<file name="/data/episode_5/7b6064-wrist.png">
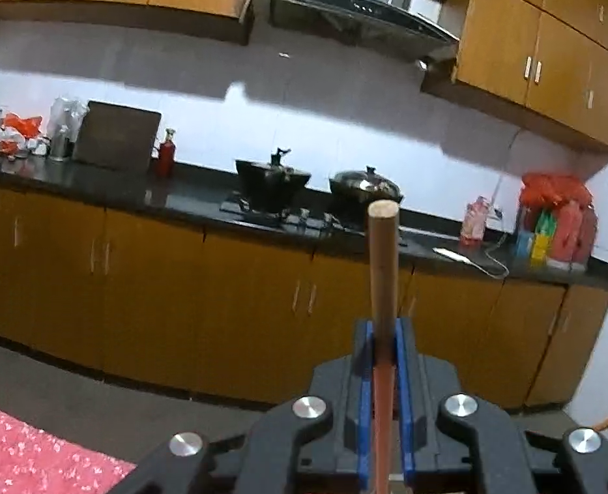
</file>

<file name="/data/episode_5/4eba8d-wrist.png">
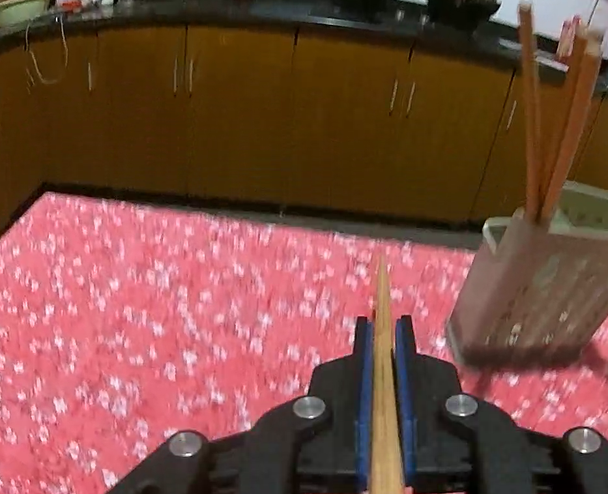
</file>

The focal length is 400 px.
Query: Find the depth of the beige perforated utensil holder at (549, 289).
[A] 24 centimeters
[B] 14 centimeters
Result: [A] 24 centimeters
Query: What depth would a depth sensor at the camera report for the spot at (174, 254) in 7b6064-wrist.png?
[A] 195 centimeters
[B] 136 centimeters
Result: [B] 136 centimeters
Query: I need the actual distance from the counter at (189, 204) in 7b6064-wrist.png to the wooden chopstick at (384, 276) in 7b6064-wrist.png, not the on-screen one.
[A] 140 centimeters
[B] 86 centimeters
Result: [A] 140 centimeters
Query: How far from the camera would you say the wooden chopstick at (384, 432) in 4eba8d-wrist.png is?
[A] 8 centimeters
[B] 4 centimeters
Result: [A] 8 centimeters
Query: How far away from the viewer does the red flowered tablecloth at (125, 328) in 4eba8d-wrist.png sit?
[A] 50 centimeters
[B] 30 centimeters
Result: [B] 30 centimeters
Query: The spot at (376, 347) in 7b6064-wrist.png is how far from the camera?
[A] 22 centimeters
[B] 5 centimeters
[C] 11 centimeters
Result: [C] 11 centimeters
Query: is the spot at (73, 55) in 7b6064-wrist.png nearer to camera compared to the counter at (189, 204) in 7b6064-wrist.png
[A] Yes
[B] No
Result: [B] No
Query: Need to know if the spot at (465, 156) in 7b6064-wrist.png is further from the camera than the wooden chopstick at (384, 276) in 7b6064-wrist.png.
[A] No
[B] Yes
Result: [B] Yes
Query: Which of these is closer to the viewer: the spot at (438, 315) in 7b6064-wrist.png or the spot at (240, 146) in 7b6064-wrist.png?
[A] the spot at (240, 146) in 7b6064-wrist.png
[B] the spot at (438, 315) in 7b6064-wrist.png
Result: [B] the spot at (438, 315) in 7b6064-wrist.png
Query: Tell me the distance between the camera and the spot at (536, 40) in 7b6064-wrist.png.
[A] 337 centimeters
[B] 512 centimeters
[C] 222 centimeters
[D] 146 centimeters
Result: [D] 146 centimeters
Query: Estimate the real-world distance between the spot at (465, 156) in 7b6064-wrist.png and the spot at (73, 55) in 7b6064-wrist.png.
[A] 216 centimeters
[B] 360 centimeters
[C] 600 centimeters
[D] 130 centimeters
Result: [A] 216 centimeters
